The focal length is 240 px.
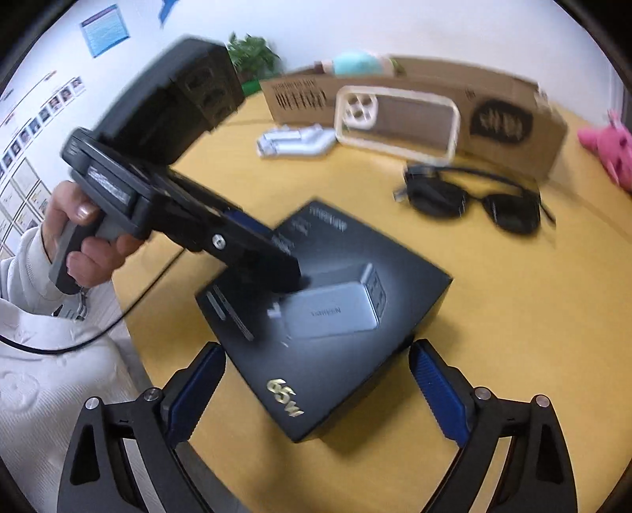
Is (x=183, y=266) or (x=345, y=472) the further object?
(x=183, y=266)

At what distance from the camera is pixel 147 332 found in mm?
193

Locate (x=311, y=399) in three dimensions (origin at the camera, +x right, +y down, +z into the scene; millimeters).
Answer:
(-2, 54, 95)

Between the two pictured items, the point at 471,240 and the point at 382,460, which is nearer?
the point at 382,460

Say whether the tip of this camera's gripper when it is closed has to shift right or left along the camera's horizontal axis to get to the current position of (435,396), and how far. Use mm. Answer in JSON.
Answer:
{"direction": "right", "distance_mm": 48}

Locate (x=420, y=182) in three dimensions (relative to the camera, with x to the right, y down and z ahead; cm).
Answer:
(9.7, -8.5, 19.9)

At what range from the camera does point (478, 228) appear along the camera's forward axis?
0.164 m

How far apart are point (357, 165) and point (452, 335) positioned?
0.205 metres

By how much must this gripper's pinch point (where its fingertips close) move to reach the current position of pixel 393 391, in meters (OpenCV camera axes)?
(0.043, 0.031, -0.007)

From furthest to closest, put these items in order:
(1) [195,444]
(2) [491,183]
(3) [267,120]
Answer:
(3) [267,120] > (2) [491,183] > (1) [195,444]

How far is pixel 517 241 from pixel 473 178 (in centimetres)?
9.4

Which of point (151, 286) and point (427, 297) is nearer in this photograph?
point (427, 297)

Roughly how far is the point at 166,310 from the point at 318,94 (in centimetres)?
36.6

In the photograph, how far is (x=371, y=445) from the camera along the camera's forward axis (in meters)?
0.107

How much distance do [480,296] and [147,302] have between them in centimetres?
30.3

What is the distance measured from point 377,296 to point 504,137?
0.846 ft

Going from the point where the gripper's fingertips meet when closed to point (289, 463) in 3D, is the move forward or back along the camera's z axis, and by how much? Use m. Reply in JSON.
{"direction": "back", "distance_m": 0.020}

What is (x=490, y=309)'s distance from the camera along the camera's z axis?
0.128m

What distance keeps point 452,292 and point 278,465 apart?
156 millimetres

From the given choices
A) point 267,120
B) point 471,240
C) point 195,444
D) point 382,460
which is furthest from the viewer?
point 267,120

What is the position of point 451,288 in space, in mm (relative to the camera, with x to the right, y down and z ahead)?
(91, 10, 145)

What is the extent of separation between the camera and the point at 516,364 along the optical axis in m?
0.103

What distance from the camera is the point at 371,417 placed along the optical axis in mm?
117

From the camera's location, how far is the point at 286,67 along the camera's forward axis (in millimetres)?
1027

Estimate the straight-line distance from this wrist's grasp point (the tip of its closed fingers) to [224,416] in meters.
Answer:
0.086

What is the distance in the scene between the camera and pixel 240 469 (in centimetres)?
11.0

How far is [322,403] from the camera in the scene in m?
0.093
